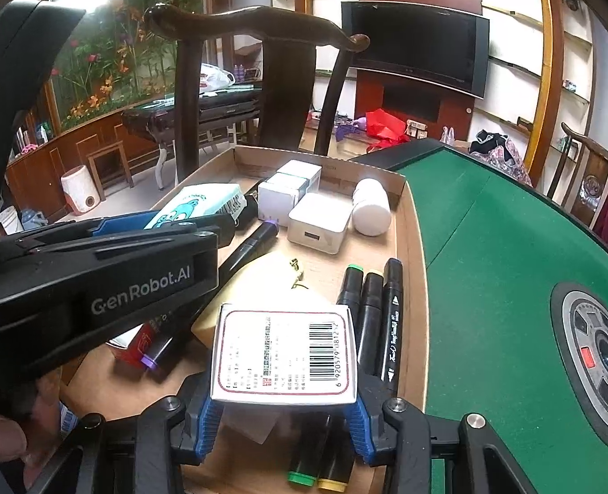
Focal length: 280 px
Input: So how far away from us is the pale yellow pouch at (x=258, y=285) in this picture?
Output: 6.0in
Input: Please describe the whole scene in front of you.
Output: An open cardboard box holding markers, small boxes, a white charger and other small items sits by a green-topped table. A gripper holds a small white box with a printed label over it. Behind are wooden chairs, a wall-mounted television, shelves and some clutter on the floor.
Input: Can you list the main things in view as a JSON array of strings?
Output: ["cardboard box", "black markers", "small white box with a barcode", "white charger", "white bottle", "green table", "wooden chair", "television"]
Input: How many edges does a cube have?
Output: Twelve edges
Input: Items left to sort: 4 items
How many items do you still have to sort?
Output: 4 items
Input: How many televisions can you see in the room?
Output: Just one
